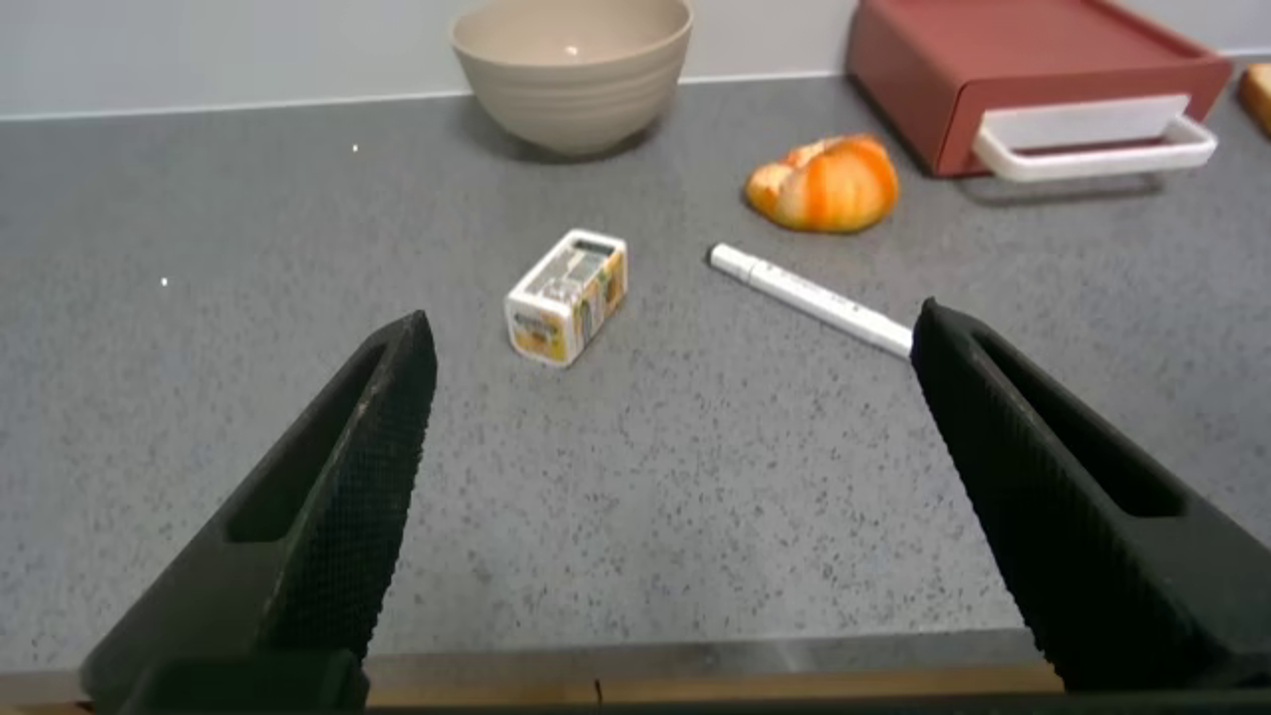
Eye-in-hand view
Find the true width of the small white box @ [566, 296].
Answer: 5.2 cm
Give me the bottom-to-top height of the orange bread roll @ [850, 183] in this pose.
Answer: 5.0 cm
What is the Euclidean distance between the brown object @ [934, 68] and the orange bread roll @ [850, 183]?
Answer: 13.8 cm
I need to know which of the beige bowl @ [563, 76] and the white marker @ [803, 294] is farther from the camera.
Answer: The beige bowl
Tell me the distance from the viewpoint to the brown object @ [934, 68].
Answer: 48.2 cm
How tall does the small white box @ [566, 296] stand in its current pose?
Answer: 4.1 cm
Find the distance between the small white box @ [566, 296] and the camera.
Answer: 35.7 cm
